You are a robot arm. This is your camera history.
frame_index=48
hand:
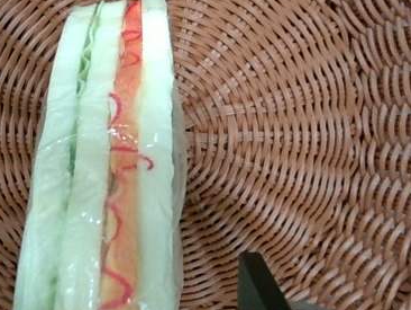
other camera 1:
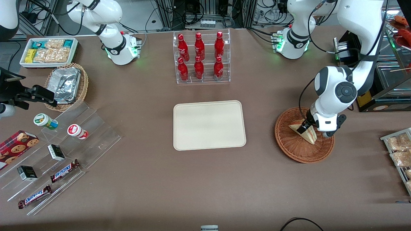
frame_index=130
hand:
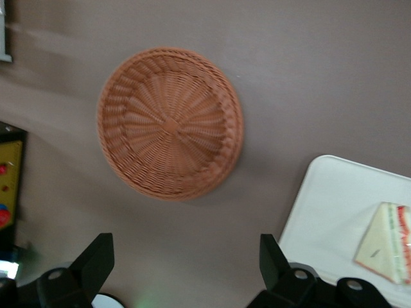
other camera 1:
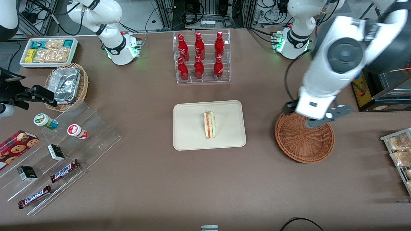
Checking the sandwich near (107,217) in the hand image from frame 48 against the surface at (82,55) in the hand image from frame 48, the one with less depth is the sandwich near (107,217) in the hand image from frame 48.
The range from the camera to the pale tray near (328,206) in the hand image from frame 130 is 50.4cm.
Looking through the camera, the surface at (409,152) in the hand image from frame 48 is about 21.9cm away.
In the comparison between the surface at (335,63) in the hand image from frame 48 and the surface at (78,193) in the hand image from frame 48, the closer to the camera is the surface at (78,193) in the hand image from frame 48.
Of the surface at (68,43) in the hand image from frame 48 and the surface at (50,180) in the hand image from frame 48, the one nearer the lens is the surface at (50,180) in the hand image from frame 48.
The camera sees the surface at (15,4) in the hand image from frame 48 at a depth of 20.8cm.
